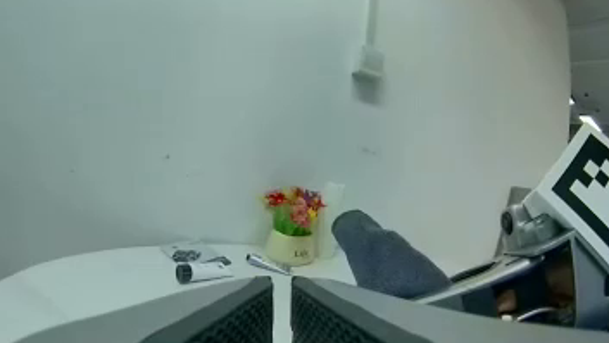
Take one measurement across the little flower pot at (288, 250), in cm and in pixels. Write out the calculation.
Real span ≈ 12.5 cm
Opposite edges: (266, 244), (314, 253)
Apparent span = sqrt((314 - 266)^2 + (253 - 244)^2) = 49 px
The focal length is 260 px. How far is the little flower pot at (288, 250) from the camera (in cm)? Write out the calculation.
Distance from the camera = focal length * real span / apparent span = 260 * 12.5 / 49 = 66.3 cm
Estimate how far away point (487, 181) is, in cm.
100.1
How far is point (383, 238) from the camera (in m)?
0.19
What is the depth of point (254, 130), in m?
0.69
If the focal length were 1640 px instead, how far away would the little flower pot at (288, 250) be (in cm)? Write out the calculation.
Distance from the camera = focal length * real span / apparent span = 1640 * 12.5 / 49 = 418.4 cm
